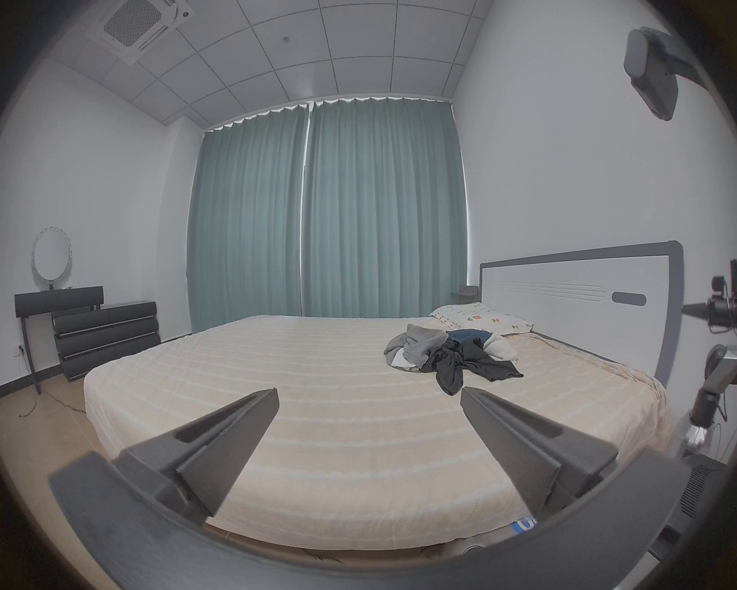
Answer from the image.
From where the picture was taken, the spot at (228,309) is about 2.02 m away.
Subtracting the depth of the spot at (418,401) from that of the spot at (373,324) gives 0.93 m.
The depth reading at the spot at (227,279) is 1.99 m.
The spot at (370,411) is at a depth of 0.45 m.
